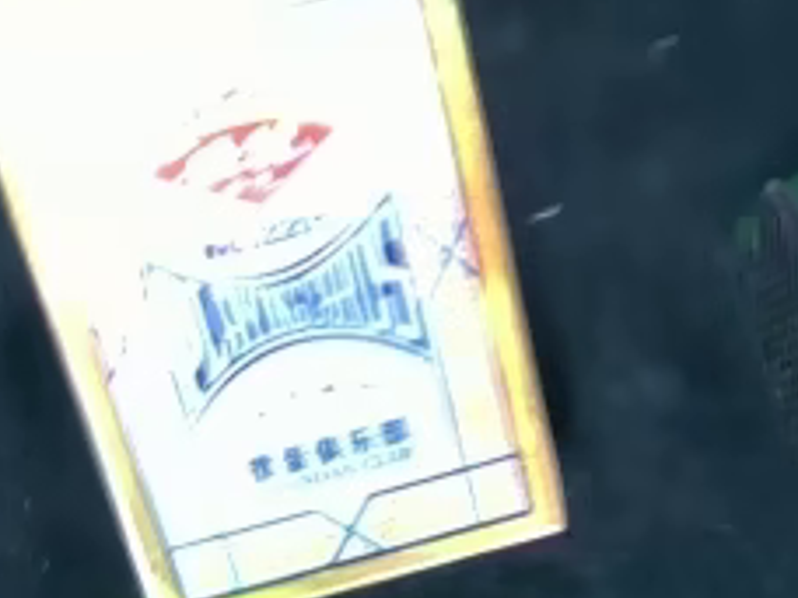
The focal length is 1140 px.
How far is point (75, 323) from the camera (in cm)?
15.2
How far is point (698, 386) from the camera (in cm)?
17.4
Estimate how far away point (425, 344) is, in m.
0.154
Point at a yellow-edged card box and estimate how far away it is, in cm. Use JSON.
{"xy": [257, 232], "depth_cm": 14.9}
